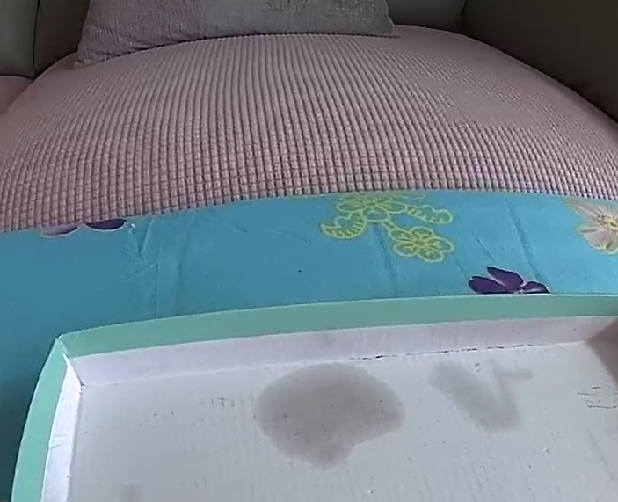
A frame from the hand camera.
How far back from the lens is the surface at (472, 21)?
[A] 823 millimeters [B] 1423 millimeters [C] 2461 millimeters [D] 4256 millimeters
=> A
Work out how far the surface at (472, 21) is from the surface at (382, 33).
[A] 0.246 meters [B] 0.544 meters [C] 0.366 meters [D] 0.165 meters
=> A
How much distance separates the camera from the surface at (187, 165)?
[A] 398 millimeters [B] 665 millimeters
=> A
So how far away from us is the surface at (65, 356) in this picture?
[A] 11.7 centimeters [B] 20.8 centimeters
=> B
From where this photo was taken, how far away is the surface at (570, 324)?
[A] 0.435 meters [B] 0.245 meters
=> B
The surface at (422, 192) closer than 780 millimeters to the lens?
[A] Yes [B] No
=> A
